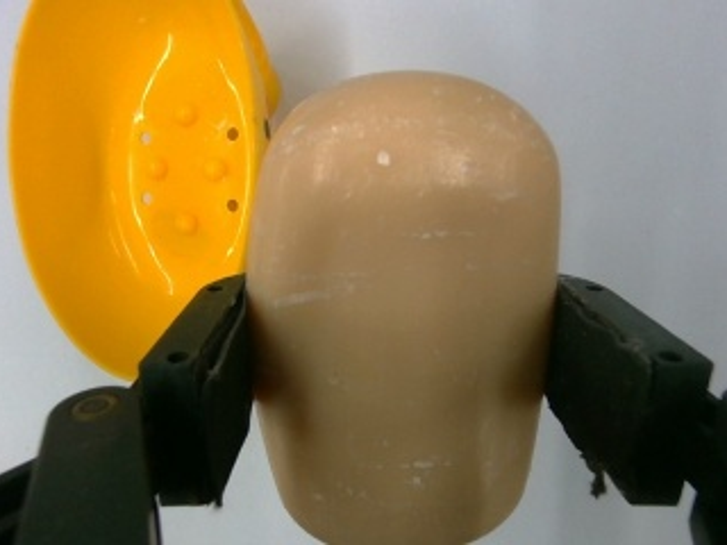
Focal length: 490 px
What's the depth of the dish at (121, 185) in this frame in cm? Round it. Maybe 17 cm.
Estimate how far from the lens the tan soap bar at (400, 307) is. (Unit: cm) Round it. The camera is 8 cm from the tan soap bar at (400, 307).
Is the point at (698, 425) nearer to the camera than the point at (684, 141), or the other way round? The point at (698, 425) is the nearer one.
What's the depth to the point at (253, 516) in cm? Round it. Looks like 20 cm.
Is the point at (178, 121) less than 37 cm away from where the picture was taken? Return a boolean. True
